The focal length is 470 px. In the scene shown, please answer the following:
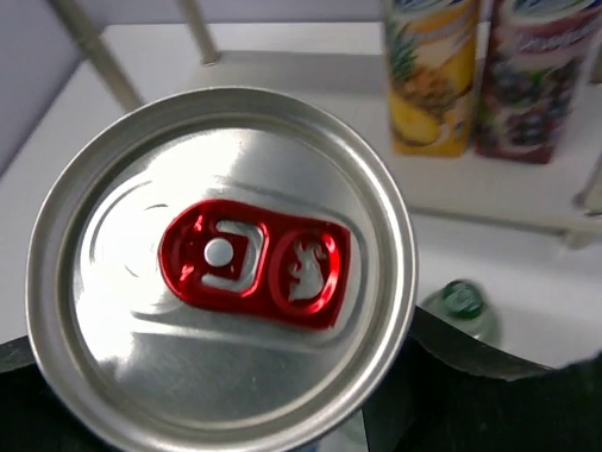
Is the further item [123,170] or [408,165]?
[408,165]

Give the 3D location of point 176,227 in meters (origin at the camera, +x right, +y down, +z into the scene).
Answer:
(-0.021, 0.000, 0.080)

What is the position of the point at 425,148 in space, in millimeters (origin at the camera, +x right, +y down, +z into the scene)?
(122, -77, 464)

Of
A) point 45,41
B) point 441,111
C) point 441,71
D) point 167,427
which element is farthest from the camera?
point 45,41

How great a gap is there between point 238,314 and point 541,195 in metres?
0.42

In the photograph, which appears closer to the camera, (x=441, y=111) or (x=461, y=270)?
(x=441, y=111)

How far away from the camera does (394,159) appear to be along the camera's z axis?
0.48 m

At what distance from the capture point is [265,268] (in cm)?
7.7

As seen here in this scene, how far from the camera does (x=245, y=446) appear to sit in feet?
0.23

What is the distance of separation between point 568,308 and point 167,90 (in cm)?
61.0

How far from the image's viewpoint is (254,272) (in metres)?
0.08

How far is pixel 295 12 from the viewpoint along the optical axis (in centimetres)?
72.2

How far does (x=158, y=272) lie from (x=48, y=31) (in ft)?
2.83

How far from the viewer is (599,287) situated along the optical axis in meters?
0.44

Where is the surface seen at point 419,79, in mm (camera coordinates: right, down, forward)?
(98, -122, 389)

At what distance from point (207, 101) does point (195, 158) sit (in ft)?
0.04

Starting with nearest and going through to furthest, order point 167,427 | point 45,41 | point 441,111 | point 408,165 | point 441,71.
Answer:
point 167,427 < point 441,71 < point 441,111 < point 408,165 < point 45,41

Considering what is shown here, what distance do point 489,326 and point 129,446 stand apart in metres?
0.28

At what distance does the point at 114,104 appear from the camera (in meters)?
0.74

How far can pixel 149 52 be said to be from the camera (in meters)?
0.78

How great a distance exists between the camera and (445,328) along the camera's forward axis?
91mm

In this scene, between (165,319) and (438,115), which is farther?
(438,115)
